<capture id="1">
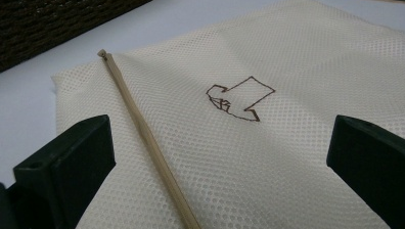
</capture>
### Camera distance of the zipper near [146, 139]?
17.3 cm.

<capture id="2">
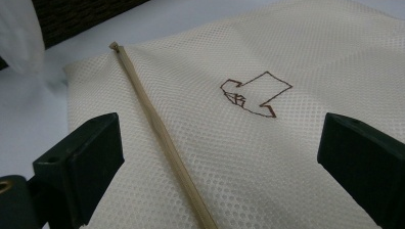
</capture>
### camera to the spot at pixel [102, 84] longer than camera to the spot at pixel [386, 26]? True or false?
False.

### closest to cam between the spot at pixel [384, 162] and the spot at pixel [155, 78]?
The spot at pixel [384, 162].

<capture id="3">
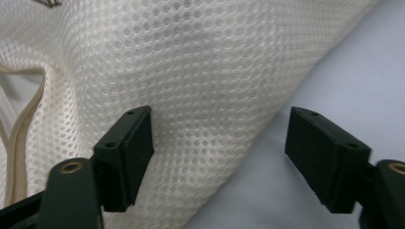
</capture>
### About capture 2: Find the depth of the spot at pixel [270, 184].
14.1 cm.

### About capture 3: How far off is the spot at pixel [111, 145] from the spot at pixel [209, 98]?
5.6 cm.

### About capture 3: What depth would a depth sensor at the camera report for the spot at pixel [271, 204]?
10.6 cm.

